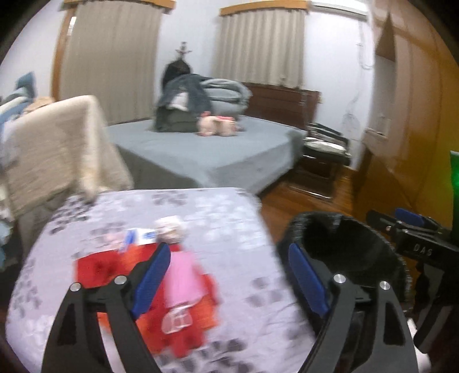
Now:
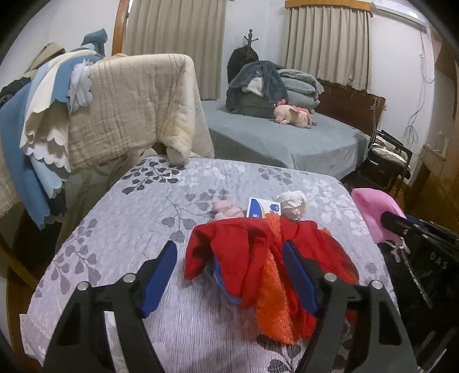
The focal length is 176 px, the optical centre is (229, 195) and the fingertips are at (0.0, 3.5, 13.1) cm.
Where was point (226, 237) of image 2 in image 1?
[83, 272]
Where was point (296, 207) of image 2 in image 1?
[168, 232]
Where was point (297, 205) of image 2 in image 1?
[168, 231]
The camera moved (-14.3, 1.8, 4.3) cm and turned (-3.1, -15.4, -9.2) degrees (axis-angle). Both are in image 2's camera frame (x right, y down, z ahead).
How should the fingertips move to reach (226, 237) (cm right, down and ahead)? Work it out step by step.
Match in image 1: (83, 272)
Lens distortion: too large to triangulate
Estimated depth ≈ 15.4 cm
Right of the camera = (x − centre x) × depth ÷ focal length = (226 − 229) × 15.4 ÷ 176 = -0.3 cm
Down from the camera = (y − centre y) × depth ÷ focal length = (237 − 195) × 15.4 ÷ 176 = 3.7 cm
Offset = (right, down, depth) − fingertips = (-0.3, 3.7, 15.4) − (0.0, 3.5, 13.1) = (-0.3, 0.2, 2.3) cm
If I closed now, would that point be between the fingertips? no
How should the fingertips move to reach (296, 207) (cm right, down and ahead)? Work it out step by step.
Match in image 1: (168, 232)
Lens distortion: too large to triangulate
Estimated depth ≈ 27.5 cm
Right of the camera ≈ 11.0 cm
Down from the camera ≈ 2.0 cm
Offset = (right, down, depth) − fingertips = (11.0, 2.0, 27.5) − (0.0, 3.5, 13.1) = (11.0, -1.5, 14.4) cm
If I closed now, would that point be between the fingertips? no
